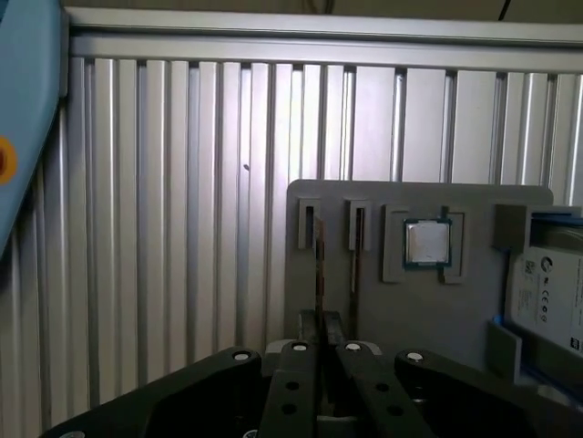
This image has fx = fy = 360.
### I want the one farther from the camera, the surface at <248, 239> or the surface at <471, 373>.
surface at <248, 239>

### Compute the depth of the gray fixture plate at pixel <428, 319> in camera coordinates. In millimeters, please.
280

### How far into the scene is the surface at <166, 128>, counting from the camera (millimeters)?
274

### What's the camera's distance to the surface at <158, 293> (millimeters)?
283

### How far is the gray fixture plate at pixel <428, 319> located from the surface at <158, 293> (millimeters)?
213

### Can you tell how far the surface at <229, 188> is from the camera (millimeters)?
278

